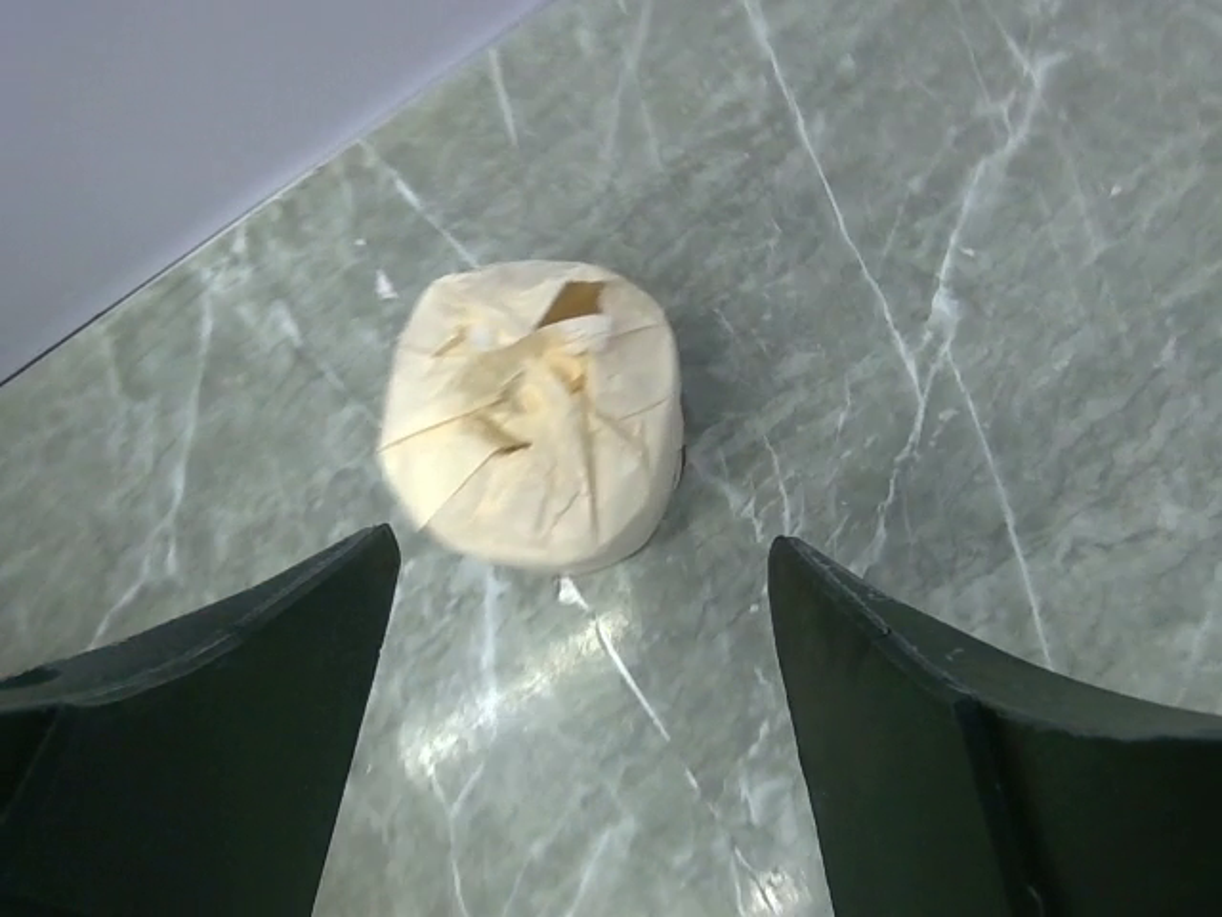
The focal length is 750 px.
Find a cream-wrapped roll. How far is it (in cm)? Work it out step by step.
Location: (533, 417)
Endpoints: (512, 564), (562, 263)
Size in the image = √((562 - 512)² + (564 - 263)²) = 305 px
Physical size ≈ 10.7 cm
Depth = focal length × physical size / size in the image = 750 × 10.7 / 305 = 26.3 cm
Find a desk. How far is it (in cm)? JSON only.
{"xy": [955, 287], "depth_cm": 37.0}
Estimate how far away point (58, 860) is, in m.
0.064
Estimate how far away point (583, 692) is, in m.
0.364
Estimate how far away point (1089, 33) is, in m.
0.382
